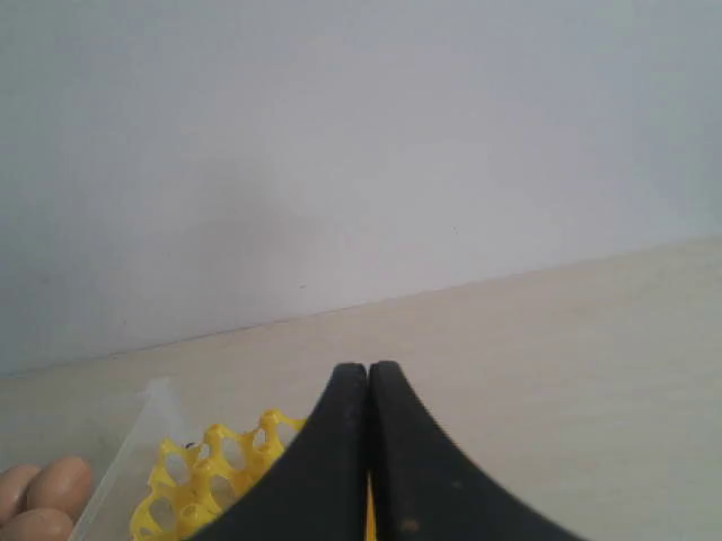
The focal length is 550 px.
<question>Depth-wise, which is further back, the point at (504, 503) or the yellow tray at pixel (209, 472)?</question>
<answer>I'd go with the yellow tray at pixel (209, 472).</answer>
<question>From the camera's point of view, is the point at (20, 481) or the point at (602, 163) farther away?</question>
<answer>It's the point at (602, 163).</answer>
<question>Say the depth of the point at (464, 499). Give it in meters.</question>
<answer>The camera is 0.069 m from the point at (464, 499).</answer>
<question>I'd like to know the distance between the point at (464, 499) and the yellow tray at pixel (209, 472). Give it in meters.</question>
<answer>About 0.390 m apart.</answer>
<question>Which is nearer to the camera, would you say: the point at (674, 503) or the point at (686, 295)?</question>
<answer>Going with the point at (674, 503).</answer>
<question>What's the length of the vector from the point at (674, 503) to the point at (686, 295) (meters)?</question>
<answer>Around 0.298 m, point to point.</answer>
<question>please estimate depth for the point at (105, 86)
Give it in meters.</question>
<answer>That's 0.639 m.</answer>
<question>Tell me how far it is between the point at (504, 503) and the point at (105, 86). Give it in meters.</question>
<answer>Somewhere around 0.684 m.</answer>
